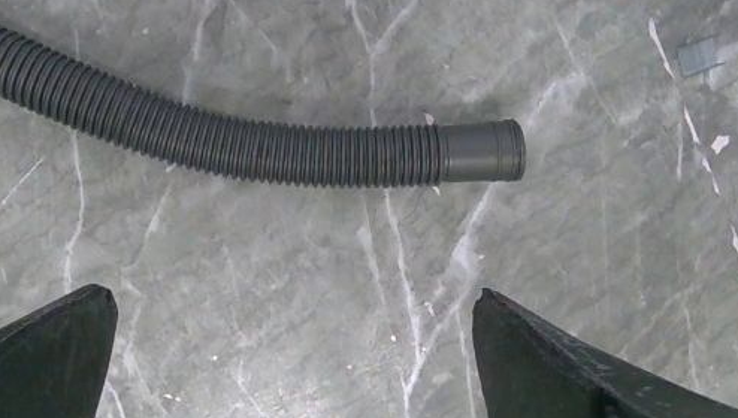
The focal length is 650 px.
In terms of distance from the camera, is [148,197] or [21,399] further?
[148,197]

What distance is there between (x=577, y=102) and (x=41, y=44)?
0.222m

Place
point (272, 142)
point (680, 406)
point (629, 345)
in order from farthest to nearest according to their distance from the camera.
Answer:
1. point (629, 345)
2. point (272, 142)
3. point (680, 406)

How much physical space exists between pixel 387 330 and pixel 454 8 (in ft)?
0.456

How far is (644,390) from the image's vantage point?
0.300ft

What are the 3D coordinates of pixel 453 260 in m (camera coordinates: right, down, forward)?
(0.036, 0.023, 0.283)

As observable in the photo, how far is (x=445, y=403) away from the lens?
0.292m

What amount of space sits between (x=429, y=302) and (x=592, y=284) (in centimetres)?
7.3

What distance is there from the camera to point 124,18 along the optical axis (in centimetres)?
25.2

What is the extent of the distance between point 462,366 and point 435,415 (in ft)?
0.085

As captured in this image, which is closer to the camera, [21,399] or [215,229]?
[21,399]

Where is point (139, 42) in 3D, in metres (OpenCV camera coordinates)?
(-0.092, -0.067, 0.254)

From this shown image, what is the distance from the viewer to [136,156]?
260 mm

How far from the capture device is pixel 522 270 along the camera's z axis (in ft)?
0.946

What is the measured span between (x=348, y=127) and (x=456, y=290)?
0.279 feet

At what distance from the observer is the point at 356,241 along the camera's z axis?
0.277 m

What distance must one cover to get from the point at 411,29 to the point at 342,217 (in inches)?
3.24

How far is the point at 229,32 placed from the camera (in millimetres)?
258

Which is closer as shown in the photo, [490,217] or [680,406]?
[680,406]

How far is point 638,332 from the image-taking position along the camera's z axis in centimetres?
30.0

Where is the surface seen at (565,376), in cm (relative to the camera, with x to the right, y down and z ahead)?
(2.9, 2.5, 9.6)

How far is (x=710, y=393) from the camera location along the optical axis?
309mm

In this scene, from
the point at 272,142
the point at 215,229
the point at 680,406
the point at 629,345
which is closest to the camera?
the point at 680,406
